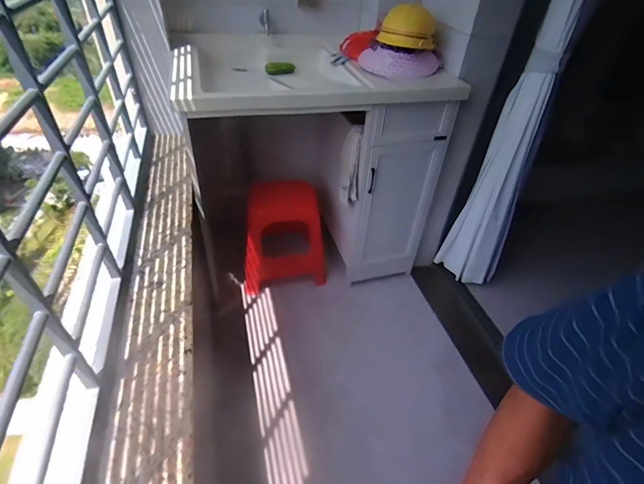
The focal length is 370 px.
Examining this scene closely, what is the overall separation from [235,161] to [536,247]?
162.8 centimetres

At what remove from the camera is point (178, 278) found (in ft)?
3.21

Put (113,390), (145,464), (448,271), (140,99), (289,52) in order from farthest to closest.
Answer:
(448,271)
(289,52)
(140,99)
(113,390)
(145,464)

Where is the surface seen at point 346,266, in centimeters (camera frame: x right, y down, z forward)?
(12.0, 12.0, 177.3)

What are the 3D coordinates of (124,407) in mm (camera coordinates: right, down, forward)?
(-388, 326, 721)

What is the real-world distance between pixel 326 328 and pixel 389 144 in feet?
2.93

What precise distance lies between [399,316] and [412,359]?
0.20 meters

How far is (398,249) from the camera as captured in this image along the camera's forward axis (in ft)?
5.60

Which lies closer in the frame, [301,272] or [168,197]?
[168,197]

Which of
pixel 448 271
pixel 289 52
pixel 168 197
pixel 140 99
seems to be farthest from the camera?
pixel 448 271

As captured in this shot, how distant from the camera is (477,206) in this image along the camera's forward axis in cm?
171.3

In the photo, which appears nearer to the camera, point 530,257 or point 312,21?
point 312,21

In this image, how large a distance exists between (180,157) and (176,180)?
0.513 ft

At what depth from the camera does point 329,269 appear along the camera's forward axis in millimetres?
1768

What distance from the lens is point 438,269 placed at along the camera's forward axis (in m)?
1.83

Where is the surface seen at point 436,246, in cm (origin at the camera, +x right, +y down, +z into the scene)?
(57.7, 2.0, 183.8)

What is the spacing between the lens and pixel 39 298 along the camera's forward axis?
1.802ft

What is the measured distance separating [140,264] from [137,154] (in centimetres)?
50.1

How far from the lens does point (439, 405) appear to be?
144.0cm

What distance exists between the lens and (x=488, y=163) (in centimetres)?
159.5

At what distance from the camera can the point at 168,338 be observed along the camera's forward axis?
0.83 meters

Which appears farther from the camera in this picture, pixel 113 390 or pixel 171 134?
pixel 171 134

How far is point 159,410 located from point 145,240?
0.54 metres
